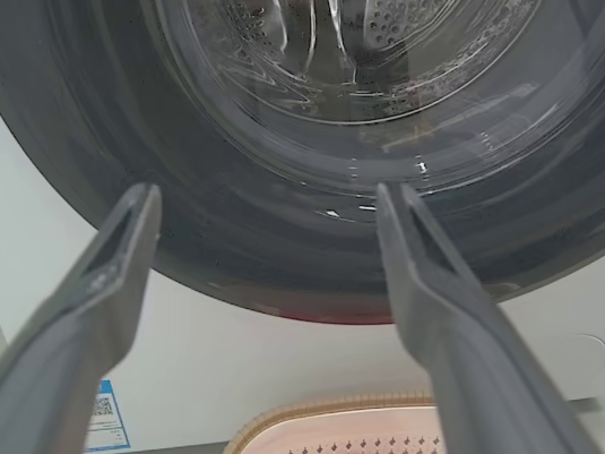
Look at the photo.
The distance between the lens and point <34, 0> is 27.3 cm.
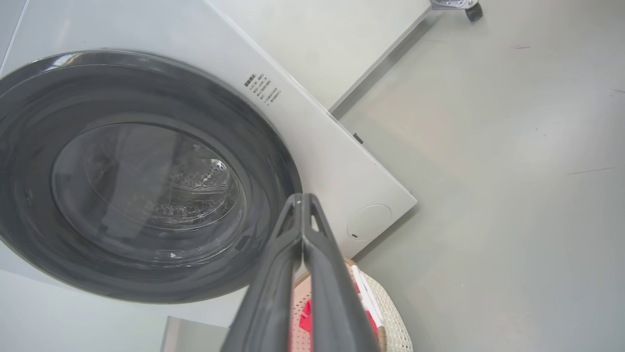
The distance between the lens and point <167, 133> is 37.0 cm.
